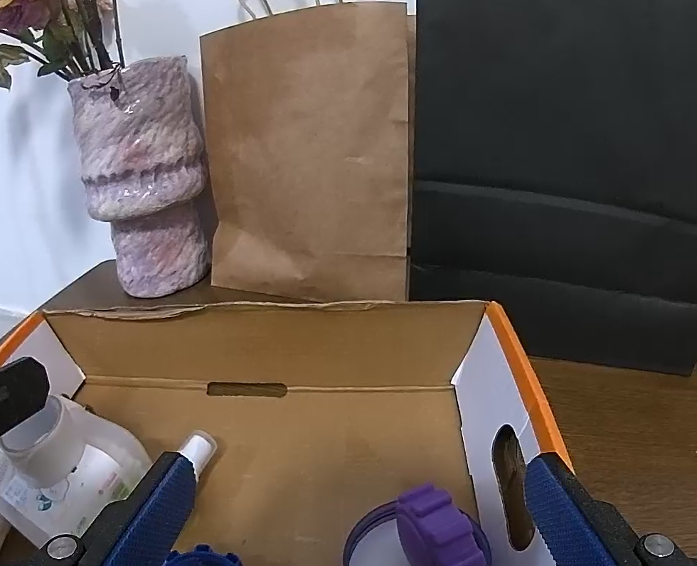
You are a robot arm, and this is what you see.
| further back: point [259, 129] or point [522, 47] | point [259, 129] |
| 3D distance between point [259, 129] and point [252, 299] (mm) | 159 |
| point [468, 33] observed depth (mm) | 242 |
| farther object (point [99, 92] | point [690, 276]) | point [99, 92] |
